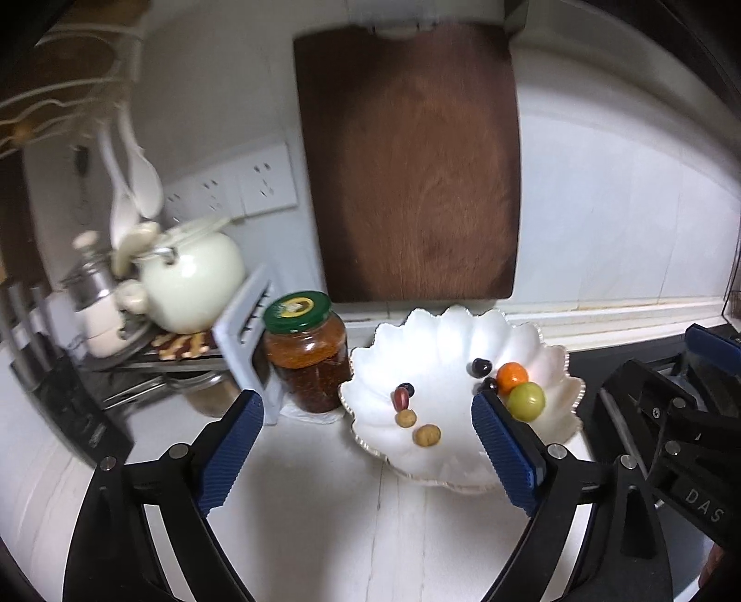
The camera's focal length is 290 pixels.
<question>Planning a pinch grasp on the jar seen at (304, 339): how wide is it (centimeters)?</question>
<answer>About 9.3cm</answer>
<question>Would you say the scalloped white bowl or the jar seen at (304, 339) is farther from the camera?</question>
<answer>The scalloped white bowl</answer>
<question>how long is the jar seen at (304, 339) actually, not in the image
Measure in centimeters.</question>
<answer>About 15.0cm</answer>
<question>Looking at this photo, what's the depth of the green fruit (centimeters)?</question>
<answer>About 27.5cm</answer>
